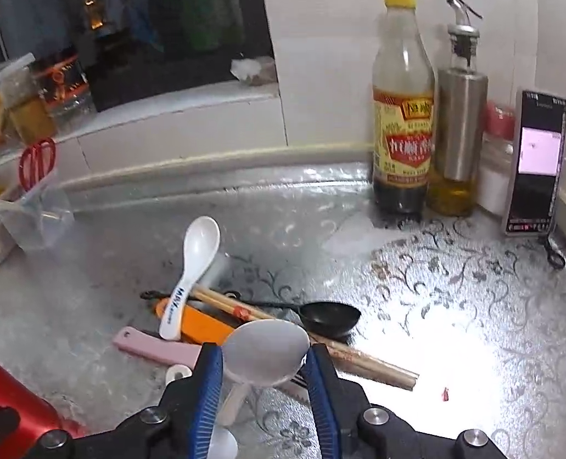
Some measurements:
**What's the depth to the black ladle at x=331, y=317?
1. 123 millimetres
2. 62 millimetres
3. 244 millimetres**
3

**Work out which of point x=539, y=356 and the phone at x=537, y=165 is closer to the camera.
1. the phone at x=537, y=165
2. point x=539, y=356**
2

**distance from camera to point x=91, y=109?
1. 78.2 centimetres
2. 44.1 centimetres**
2

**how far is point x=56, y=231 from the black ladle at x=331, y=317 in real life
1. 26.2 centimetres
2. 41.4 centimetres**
2

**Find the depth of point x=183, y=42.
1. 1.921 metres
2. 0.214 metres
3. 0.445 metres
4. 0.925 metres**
3

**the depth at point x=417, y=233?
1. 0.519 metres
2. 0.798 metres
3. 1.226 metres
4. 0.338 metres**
4

